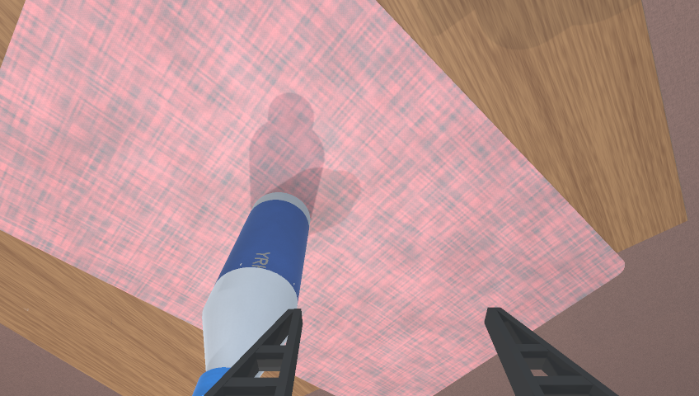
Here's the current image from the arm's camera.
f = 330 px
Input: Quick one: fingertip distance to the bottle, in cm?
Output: Distance is 13.0 centimetres.
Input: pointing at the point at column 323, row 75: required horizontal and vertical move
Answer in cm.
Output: 3.2 centimetres to the left and 3.4 centimetres up in the gripper's frame.
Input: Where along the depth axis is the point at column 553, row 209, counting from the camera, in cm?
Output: The depth is 31.5 centimetres.
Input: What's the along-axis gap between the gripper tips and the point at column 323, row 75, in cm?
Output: Roughly 20.9 centimetres.
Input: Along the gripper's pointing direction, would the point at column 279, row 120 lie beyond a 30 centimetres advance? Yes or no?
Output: no
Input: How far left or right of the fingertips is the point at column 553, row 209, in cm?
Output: Best guess: 18.5 centimetres to the right.
